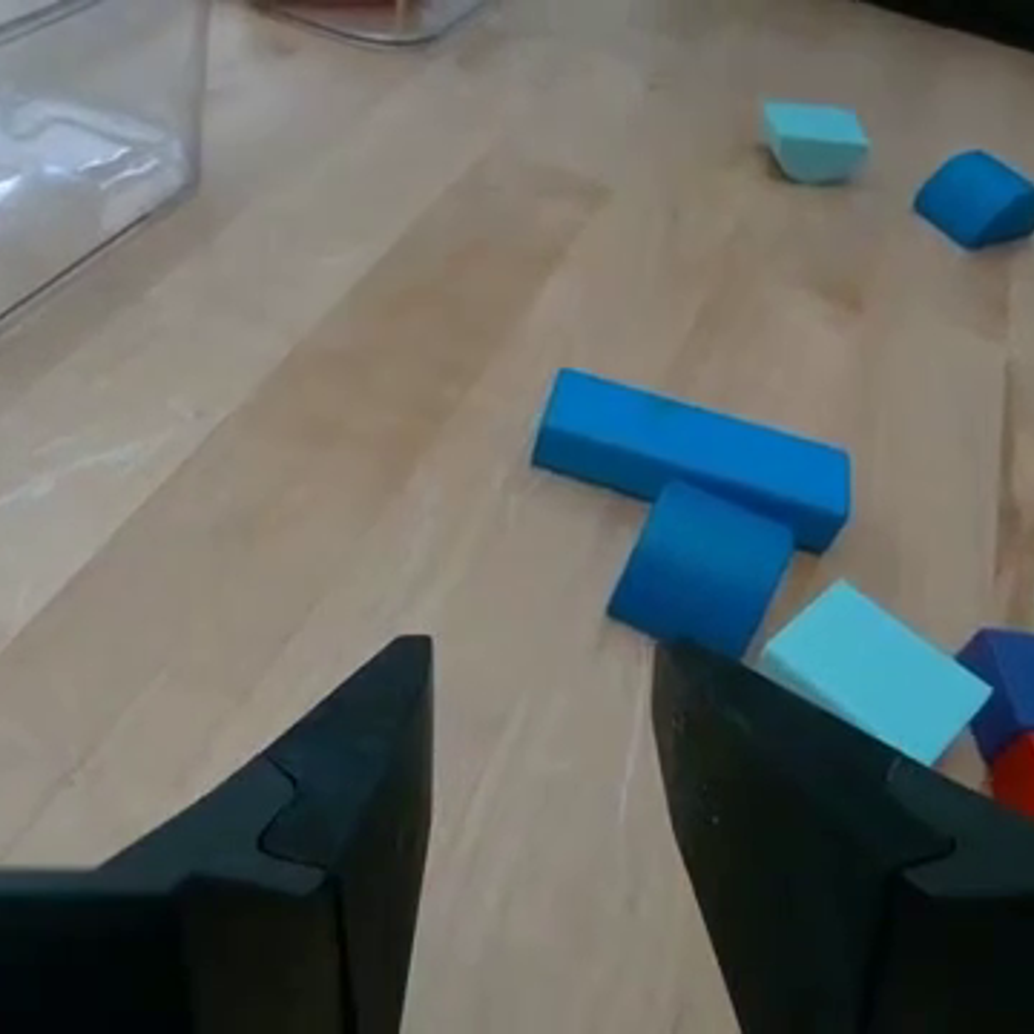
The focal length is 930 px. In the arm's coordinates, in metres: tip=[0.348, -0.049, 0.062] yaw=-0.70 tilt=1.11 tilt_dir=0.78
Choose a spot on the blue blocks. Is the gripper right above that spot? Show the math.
Blue blocks: pixel (687, 475)
Spot straight below the gripper: (435, 907)
Offset right in the picture ≈ 0.056 m
Offset up in the picture ≈ 0.098 m
Picture right, in the arm's axes = (cos(yaw), sin(yaw)) = (cos(-0.70), sin(-0.70)) = (0.765, -0.644)
Picture up, in the arm's axes = (-sin(yaw), cos(yaw)) = (0.644, 0.765)
Move = offset right × picture right + offset up × picture up = 0.056 × (0.765, -0.644) + 0.098 × (0.644, 0.765) = (0.106, 0.039) m
Goal = tip + move = (0.348, -0.049) + (0.106, 0.039) = (0.454, -0.010) m
Length of the move = √(0.106² + 0.039²) = 0.113 m
Lined up (within 0.02 m)? 0.113 ≥ 0.02, so no
